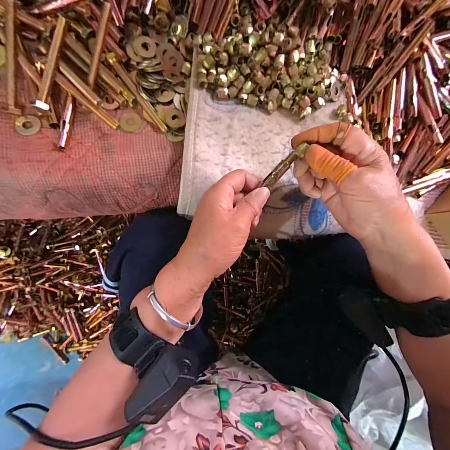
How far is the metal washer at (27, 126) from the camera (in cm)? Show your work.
Edge pixels: (14, 125), (41, 125)
Physical span: about 3.1 cm
Span in pixels = 41 - 14 = 27 px
Focal length: about 230 px
Depth = focal length * physical span / span in pixels = 230 * 3.1 / 27 = 26.4 cm
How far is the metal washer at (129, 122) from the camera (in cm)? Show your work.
Edge pixels: (119, 122), (143, 122)
Physical span: about 2.9 cm
Span in pixels = 143 - 119 = 24 px
Depth = focal length * physical span / span in pixels = 230 * 2.9 / 24 = 27.8 cm
